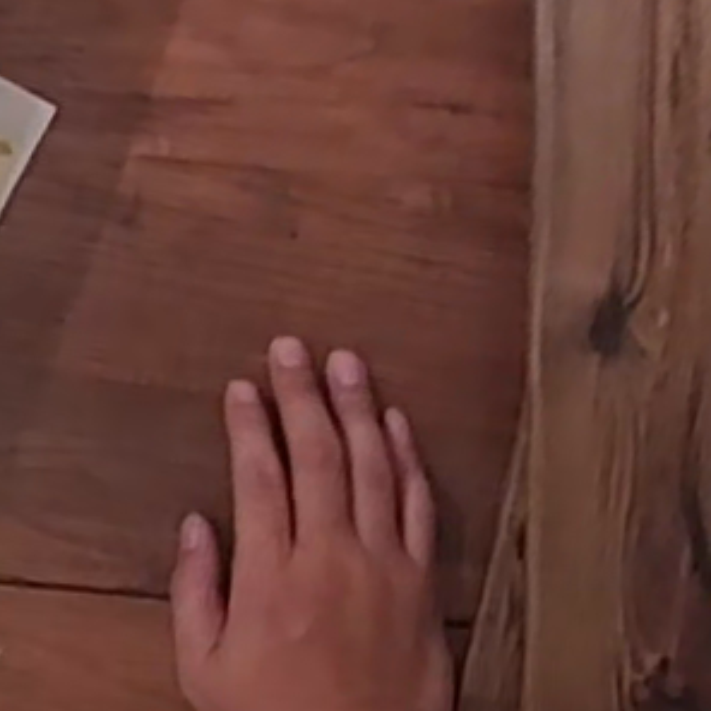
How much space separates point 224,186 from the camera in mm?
557

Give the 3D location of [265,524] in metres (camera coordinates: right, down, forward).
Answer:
(-0.035, 0.065, 0.516)

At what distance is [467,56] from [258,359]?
0.150 m

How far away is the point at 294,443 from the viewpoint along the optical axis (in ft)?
1.711

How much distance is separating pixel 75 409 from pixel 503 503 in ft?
0.586

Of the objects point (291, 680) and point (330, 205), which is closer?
point (291, 680)

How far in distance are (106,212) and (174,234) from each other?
0.094 feet

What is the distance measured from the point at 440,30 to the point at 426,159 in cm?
5.3

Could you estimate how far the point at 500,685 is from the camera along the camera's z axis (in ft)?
1.778

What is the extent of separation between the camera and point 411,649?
0.526 meters

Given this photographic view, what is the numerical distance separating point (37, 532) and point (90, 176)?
0.483 feet

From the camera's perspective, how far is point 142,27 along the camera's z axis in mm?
556

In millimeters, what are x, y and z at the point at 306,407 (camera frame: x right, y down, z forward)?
(-20, 21, 534)

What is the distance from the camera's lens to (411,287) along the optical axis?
567 millimetres

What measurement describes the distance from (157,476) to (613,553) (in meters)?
0.184

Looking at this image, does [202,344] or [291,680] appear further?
[202,344]

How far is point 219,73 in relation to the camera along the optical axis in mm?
560

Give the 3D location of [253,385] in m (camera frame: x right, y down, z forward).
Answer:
(-0.042, 0.012, 0.549)

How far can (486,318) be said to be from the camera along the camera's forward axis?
1.852ft

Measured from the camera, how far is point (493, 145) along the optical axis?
1.855 feet
